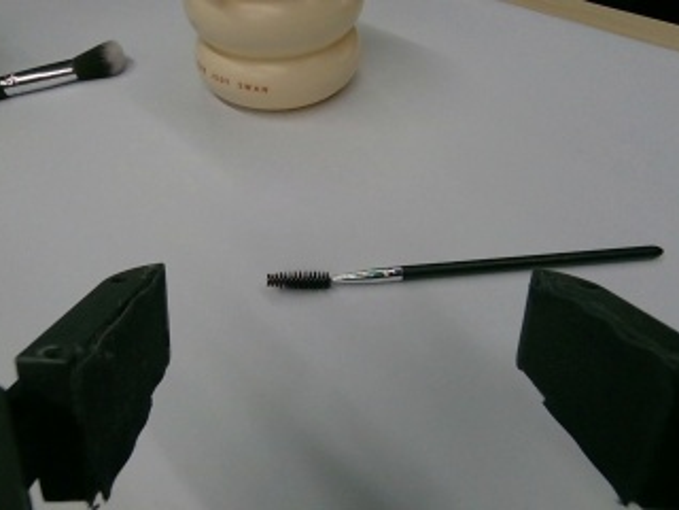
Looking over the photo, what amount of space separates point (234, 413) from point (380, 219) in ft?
0.360

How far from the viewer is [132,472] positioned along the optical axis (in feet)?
0.485

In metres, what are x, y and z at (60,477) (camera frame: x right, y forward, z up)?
(-0.041, 0.064, -0.033)

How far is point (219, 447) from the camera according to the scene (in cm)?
15.4

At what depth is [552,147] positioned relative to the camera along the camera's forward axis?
255mm

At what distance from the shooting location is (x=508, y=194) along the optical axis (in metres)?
0.232

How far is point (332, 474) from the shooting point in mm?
150

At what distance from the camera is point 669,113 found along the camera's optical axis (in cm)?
27.4

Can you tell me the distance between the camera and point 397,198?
23.0cm

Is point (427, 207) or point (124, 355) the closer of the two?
point (124, 355)

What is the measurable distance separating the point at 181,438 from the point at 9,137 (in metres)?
0.226

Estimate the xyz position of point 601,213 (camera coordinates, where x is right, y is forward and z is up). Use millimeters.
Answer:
(121, 225, 19)

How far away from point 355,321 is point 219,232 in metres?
0.079

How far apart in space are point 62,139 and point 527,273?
10.32 inches

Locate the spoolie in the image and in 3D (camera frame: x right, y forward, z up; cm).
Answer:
(465, 264), at (5.3, 20.1, -0.4)

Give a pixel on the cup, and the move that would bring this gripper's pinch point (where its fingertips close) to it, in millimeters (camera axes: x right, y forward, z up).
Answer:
(274, 52), offset (-33, 127, 113)

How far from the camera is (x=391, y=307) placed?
191 millimetres

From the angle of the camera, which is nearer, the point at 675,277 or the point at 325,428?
the point at 325,428

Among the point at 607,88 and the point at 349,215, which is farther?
the point at 607,88
